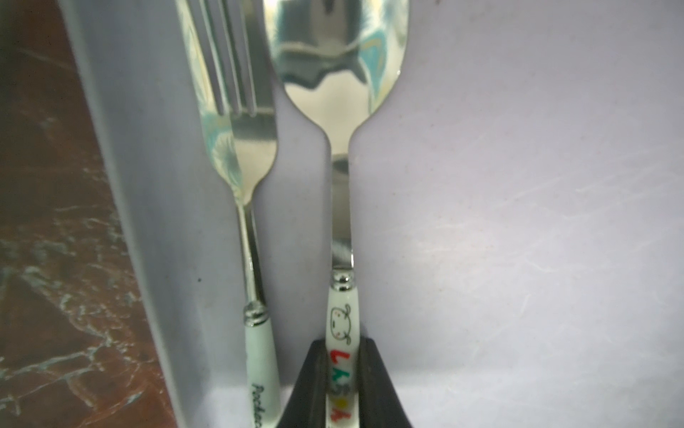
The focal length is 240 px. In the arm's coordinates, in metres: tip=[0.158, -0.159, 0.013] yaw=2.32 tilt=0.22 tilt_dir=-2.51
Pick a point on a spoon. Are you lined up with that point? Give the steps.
Spoon: pixel (336, 42)
Spot straight below the gripper: (341, 348)
Offset right in the picture ≈ -0.001 m
Offset up in the picture ≈ 0.100 m
Picture right, in the arm's axes = (cos(yaw), sin(yaw)) = (cos(2.32), sin(2.32)) = (-0.681, 0.732)
Picture up, in the arm's axes = (-sin(yaw), cos(yaw)) = (-0.732, -0.681)
Move = offset right × picture right + offset up × picture up = -0.001 × (-0.681, 0.732) + 0.100 × (-0.732, -0.681) = (-0.073, -0.069) m
Goal = tip + move = (0.158, -0.159) + (-0.073, -0.069) = (0.085, -0.228) m
Length of the move = √((-0.073)² + (-0.069)²) = 0.100 m
Lined up (within 0.02 m)? 0.100 ≥ 0.02, so no
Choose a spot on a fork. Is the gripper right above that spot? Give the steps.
Fork: pixel (238, 123)
Spot straight below the gripper: (341, 348)
Offset right in the picture ≈ -0.031 m
Offset up in the picture ≈ 0.080 m
Picture right, in the arm's axes = (cos(yaw), sin(yaw)) = (cos(2.32), sin(2.32)) = (-0.681, 0.732)
Picture up, in the arm's axes = (-sin(yaw), cos(yaw)) = (-0.732, -0.681)
Move = offset right × picture right + offset up × picture up = -0.031 × (-0.681, 0.732) + 0.080 × (-0.732, -0.681) = (-0.037, -0.077) m
Goal = tip + move = (0.158, -0.159) + (-0.037, -0.077) = (0.121, -0.236) m
Length of the move = √((-0.037)² + (-0.077)²) = 0.085 m
Lined up (within 0.02 m)? 0.085 ≥ 0.02, so no
